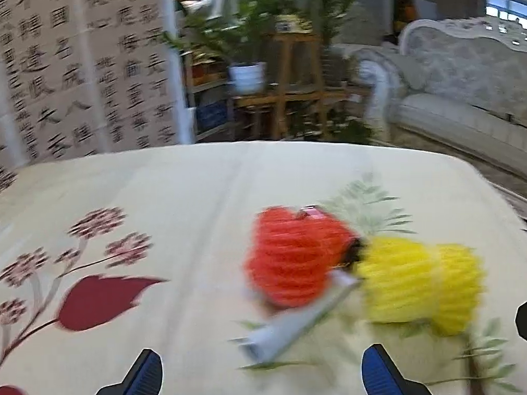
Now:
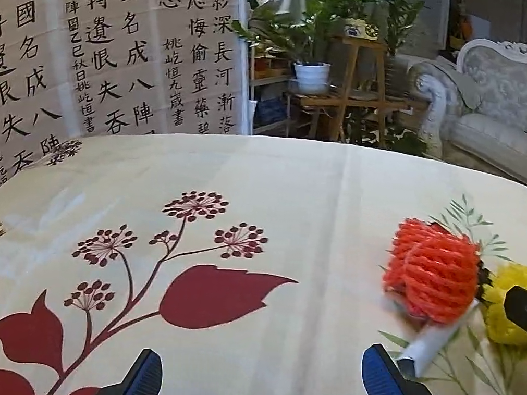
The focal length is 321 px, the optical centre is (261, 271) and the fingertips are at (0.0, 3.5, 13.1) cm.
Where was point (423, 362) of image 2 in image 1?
[273, 347]
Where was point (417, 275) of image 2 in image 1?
[267, 262]
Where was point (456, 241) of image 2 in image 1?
[314, 223]
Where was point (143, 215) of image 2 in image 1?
[55, 237]
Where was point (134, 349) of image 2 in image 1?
[36, 353]
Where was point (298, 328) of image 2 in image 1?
[160, 324]
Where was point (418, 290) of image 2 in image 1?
[270, 276]
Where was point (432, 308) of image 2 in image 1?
[283, 292]
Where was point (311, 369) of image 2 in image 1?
[167, 360]
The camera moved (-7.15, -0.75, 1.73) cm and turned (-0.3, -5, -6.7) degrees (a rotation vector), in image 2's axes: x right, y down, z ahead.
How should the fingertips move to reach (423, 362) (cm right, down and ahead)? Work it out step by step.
Same point in image 1: (273, 347)
Lens distortion: too large to triangulate
Estimated depth ~ 14.7 cm
Right of the camera ~ 8.4 cm
Down from the camera ~ 4.7 cm
From the fingertips = (right, down, depth) - fingertips = (8.4, 4.7, 14.7) - (0.0, 3.5, 13.1) = (8.4, 1.2, 1.6) cm
Between the fingers? no
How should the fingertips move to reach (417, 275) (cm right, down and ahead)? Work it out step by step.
Same point in image 1: (267, 262)
Lens distortion: too large to triangulate
Estimated depth ~ 16.2 cm
Right of the camera ~ 8.6 cm
Down from the camera ~ 0.2 cm
From the fingertips = (right, down, depth) - fingertips = (8.6, 0.2, 16.2) - (0.0, 3.5, 13.1) = (8.6, -3.3, 3.1) cm
Between the fingers? no
